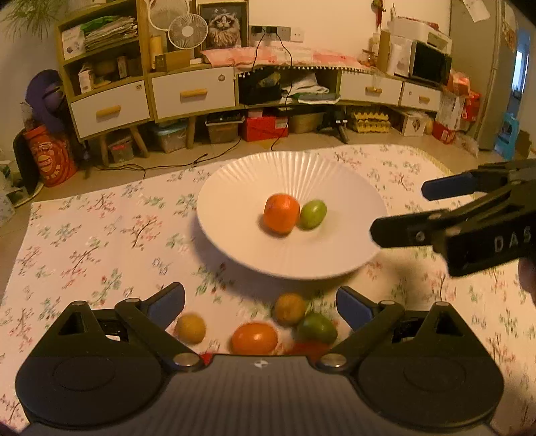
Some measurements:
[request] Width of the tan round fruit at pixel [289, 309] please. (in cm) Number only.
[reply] 2.6
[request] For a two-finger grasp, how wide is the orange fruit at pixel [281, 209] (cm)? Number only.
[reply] 3.8
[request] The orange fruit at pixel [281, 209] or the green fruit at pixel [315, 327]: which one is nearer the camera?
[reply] green fruit
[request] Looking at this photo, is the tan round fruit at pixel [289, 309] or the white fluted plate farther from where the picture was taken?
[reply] white fluted plate
